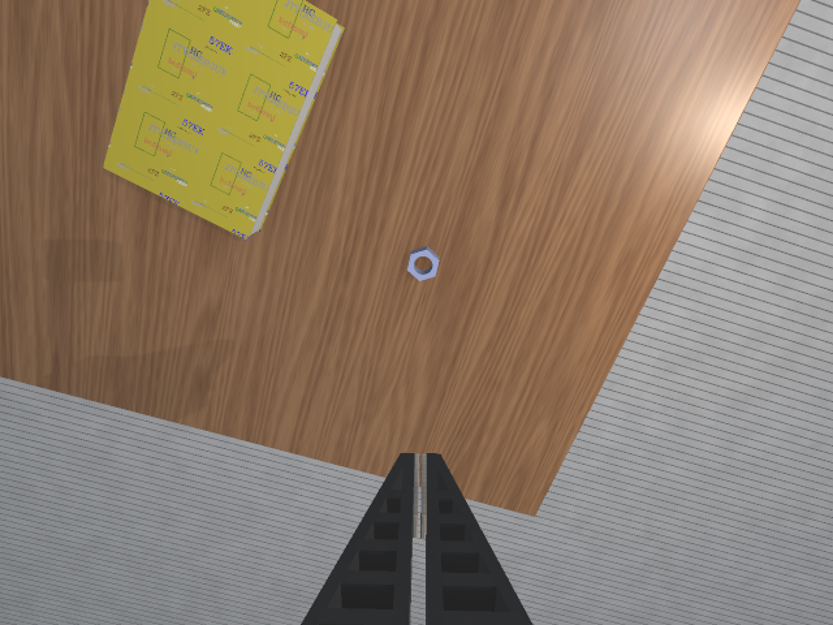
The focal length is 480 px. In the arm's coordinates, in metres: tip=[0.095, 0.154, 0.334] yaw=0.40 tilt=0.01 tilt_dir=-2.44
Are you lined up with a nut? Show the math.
Nut: pixel (426, 272)
Where the gripper would land: (426, 252)
Offset right in the image ≈ 0.000 m
Offset up in the image ≈ -0.020 m
Image right, in the arm's axes = (cos(yaw), sin(yaw)) = (cos(0.40), sin(0.40)) = (0.921, 0.389)
Image up, in the arm's axes = (-sin(yaw), cos(yaw)) = (-0.389, 0.921)
Move = offset right × image right + offset up × image up = 0.000 × (0.921, 0.389) + (-0.020) × (-0.389, 0.921) = (0.008, -0.018) m
Goal = tip + move = (0.095, 0.154) + (0.008, -0.018) = (0.103, 0.136) m
Length of the move = √(0.008² + (-0.018)²) = 0.01970 m
Lined up (within 0.02 m)? 0.01970 < 0.02, so yes
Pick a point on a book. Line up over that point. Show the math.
Book: pixel (220, 103)
Where the gripper would land: (426, 252)
Offset right in the image ≈ -0.157 m
Offset up in the image ≈ 0.117 m
Image right, in the arm's axes = (cos(yaw), sin(yaw)) = (cos(0.40), sin(0.40)) = (0.921, 0.389)
Image up, in the arm's axes = (-sin(yaw), cos(yaw)) = (-0.389, 0.921)
Move = offset right × image right + offset up × image up = -0.157 × (0.921, 0.389) + 0.117 × (-0.389, 0.921) = (-0.190, 0.047) m
Goal = tip + move = (0.095, 0.154) + (-0.190, 0.047) = (-0.095, 0.201) m
Length of the move = √((-0.190)² + 0.047²) = 0.196 m
Lined up before the move (within 0.02 m)? 0.196 ≥ 0.02, so no
